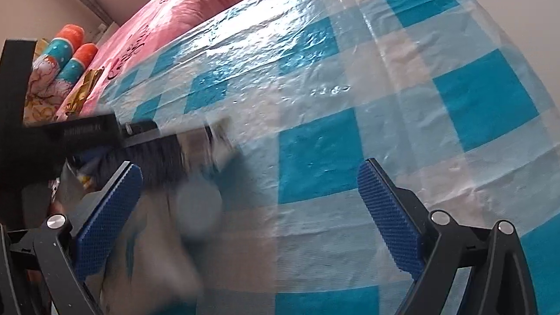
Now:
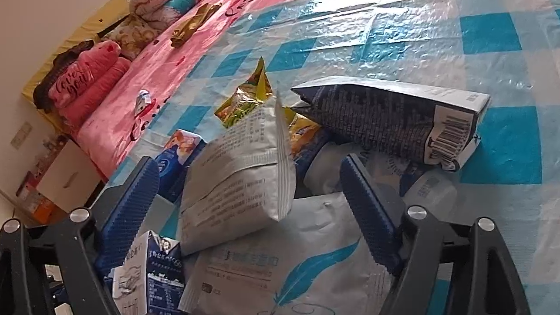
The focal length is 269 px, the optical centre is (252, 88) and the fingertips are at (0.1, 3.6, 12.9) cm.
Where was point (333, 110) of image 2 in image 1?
[152, 164]
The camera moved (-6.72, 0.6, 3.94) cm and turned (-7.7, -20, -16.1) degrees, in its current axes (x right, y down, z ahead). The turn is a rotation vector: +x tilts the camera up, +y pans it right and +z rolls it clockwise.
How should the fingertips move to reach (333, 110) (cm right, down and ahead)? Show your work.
Same point in image 1: (152, 164)
Lens distortion: too large to triangulate
Depth ≈ 15.5 cm
Right of the camera = (x - centre x) * depth / focal length = (333 - 252) * 15.5 / 269 = 4.7 cm
Down from the camera = (y - centre y) * depth / focal length = (110 - 88) * 15.5 / 269 = 1.3 cm
From the fingertips = (right, down, depth) - fingertips = (4.7, 1.3, 15.5) - (0.1, 3.6, 12.9) = (4.6, -2.3, 2.6) cm
Would closing now pinch that exact spot? no
